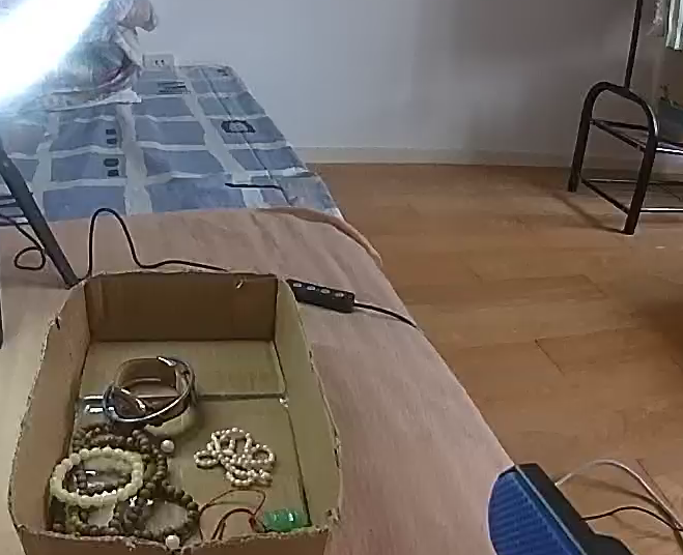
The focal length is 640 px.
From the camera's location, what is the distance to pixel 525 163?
217.5cm

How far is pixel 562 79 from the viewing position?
205.6 cm

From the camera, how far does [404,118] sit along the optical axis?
6.460 ft

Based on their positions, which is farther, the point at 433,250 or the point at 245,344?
the point at 433,250

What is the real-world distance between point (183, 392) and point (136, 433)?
0.141 feet

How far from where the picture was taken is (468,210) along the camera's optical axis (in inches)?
68.96

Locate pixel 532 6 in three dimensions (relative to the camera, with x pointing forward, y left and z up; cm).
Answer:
(189.7, -65.6, 86.9)

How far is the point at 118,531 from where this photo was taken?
315mm

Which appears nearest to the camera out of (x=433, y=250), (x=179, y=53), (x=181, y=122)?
(x=181, y=122)

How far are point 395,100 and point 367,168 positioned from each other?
0.230 m

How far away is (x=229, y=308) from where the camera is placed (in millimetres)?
510

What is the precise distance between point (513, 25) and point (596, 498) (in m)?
1.562

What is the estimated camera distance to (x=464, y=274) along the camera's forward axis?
1403 mm

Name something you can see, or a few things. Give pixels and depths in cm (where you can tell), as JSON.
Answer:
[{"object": "small white pearl string", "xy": [236, 453]}, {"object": "shallow brown cardboard box", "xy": [179, 554], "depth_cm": 27.3}, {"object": "red cord", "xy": [283, 520]}, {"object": "cream bead bracelet", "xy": [96, 476]}]

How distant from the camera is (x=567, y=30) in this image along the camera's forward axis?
1.973 metres

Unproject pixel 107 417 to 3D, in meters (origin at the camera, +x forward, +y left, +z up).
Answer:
(0.417, 0.161, -0.099)

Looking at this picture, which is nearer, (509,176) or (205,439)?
(205,439)

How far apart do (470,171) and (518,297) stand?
0.797 metres
